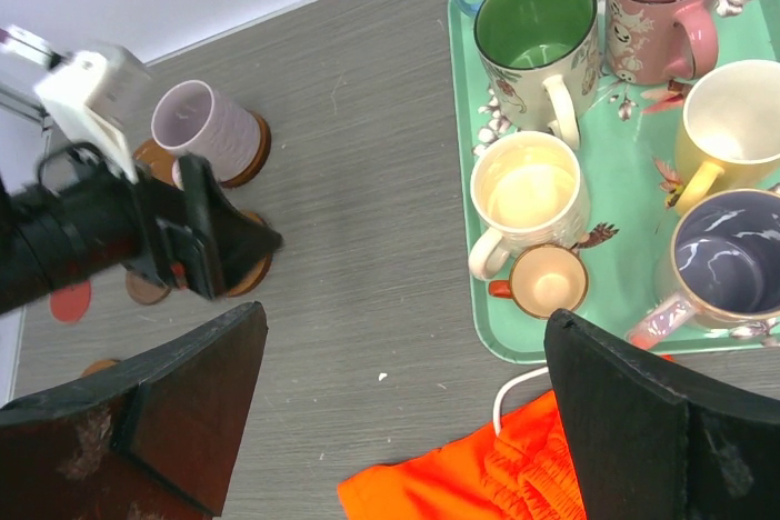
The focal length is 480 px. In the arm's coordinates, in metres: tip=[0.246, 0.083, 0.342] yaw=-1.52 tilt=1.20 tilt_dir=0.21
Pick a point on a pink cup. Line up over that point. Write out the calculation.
Pink cup: pixel (661, 26)
Where the gripper would land: (537, 374)
Error right in the picture ≈ 0.130 m
Error up in the picture ≈ 0.263 m
Picture right, in the arm's axes = (cos(yaw), sin(yaw)) = (cos(-1.52), sin(-1.52)) = (0.051, -0.999)
Picture up, in the arm's axes = (-sin(yaw), cos(yaw)) = (0.999, 0.051)
Move = error right * picture right + error up * picture up = 0.130 * (0.051, -0.999) + 0.263 * (0.999, 0.051) = (0.269, -0.116) m
New position = tip + move = (0.246, 0.083) + (0.269, -0.116) = (0.515, -0.033) m
Distance to move = sqrt(0.269^2 + (-0.116)^2) = 0.293 m
Already lined up (within 0.02 m)? 0.293 >= 0.02, so no
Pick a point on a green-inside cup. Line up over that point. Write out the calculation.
Green-inside cup: pixel (533, 22)
Where the gripper would land: (537, 374)
Error right in the picture ≈ 0.030 m
Error up in the picture ≈ 0.327 m
Picture right, in the arm's axes = (cos(yaw), sin(yaw)) = (cos(-1.52), sin(-1.52)) = (0.051, -0.999)
Picture up, in the arm's axes = (-sin(yaw), cos(yaw)) = (0.999, 0.051)
Move = error right * picture right + error up * picture up = 0.030 * (0.051, -0.999) + 0.327 * (0.999, 0.051) = (0.328, -0.013) m
New position = tip + move = (0.246, 0.083) + (0.328, -0.013) = (0.574, 0.070) m
Distance to move = sqrt(0.328^2 + (-0.013)^2) = 0.328 m
Already lined up (within 0.02 m)? 0.328 >= 0.02, so no
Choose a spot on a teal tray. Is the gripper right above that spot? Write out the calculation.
Teal tray: pixel (628, 131)
Where the gripper would land: (537, 374)
Error right in the picture ≈ 0.104 m
Error up in the picture ≈ 0.226 m
Picture right, in the arm's axes = (cos(yaw), sin(yaw)) = (cos(-1.52), sin(-1.52)) = (0.051, -0.999)
Picture up, in the arm's axes = (-sin(yaw), cos(yaw)) = (0.999, 0.051)
Move = error right * picture right + error up * picture up = 0.104 * (0.051, -0.999) + 0.226 * (0.999, 0.051) = (0.231, -0.092) m
New position = tip + move = (0.246, 0.083) + (0.231, -0.092) = (0.477, -0.009) m
Distance to move = sqrt(0.231^2 + (-0.092)^2) = 0.249 m
Lined up (within 0.02 m)? 0.249 >= 0.02, so no
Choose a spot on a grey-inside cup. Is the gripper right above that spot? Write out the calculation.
Grey-inside cup: pixel (749, 242)
Where the gripper would land: (537, 374)
Error right in the picture ≈ 0.175 m
Error up in the picture ≈ 0.094 m
Picture right, in the arm's axes = (cos(yaw), sin(yaw)) = (cos(-1.52), sin(-1.52)) = (0.051, -0.999)
Picture up, in the arm's axes = (-sin(yaw), cos(yaw)) = (0.999, 0.051)
Move = error right * picture right + error up * picture up = 0.175 * (0.051, -0.999) + 0.094 * (0.999, 0.051) = (0.103, -0.170) m
New position = tip + move = (0.246, 0.083) + (0.103, -0.170) = (0.349, -0.087) m
Distance to move = sqrt(0.103^2 + (-0.170)^2) = 0.199 m
Lined up (within 0.02 m)? 0.199 >= 0.02, so no
